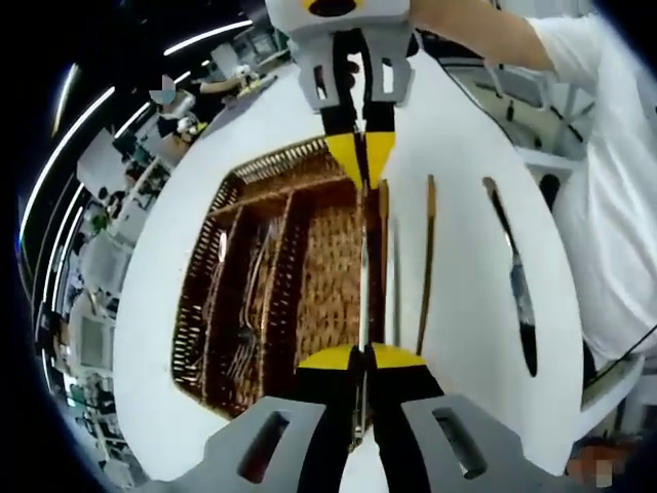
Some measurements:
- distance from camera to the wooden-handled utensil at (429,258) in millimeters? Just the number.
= 201
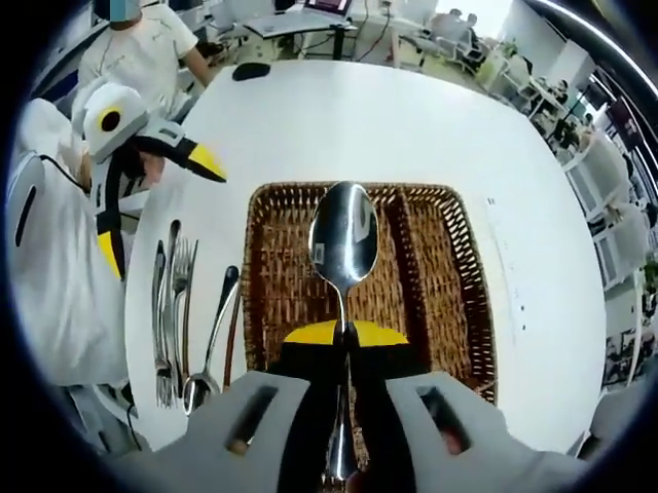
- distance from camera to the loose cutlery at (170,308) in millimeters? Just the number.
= 197
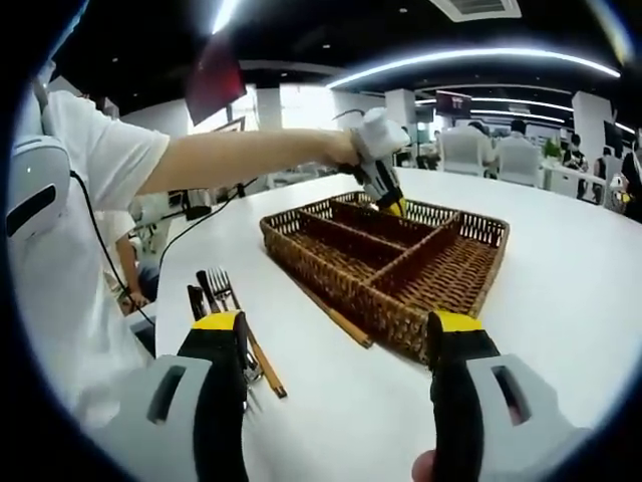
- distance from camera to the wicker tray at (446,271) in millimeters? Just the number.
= 242
